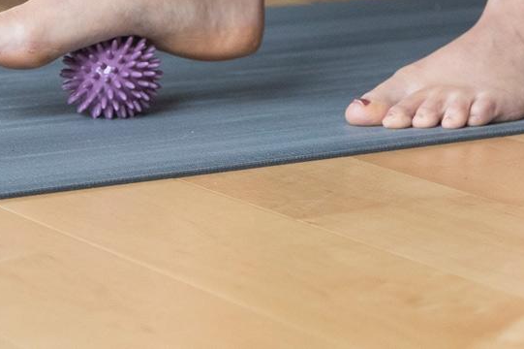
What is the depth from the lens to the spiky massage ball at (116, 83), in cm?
203.5
